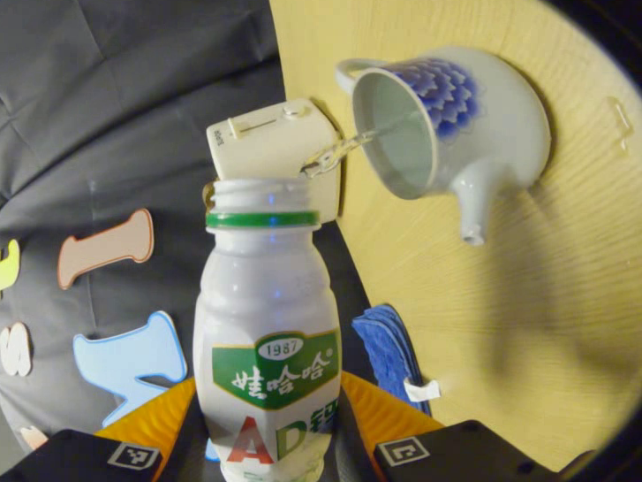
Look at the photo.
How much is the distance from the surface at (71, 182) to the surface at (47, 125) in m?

Approximately 0.258 m.

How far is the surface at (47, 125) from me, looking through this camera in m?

Roughly 0.485 m.

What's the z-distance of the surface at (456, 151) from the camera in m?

Somewhere near 0.087 m.

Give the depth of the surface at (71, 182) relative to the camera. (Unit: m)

Depth: 0.587 m.

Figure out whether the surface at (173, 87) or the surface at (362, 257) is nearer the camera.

It's the surface at (362, 257).

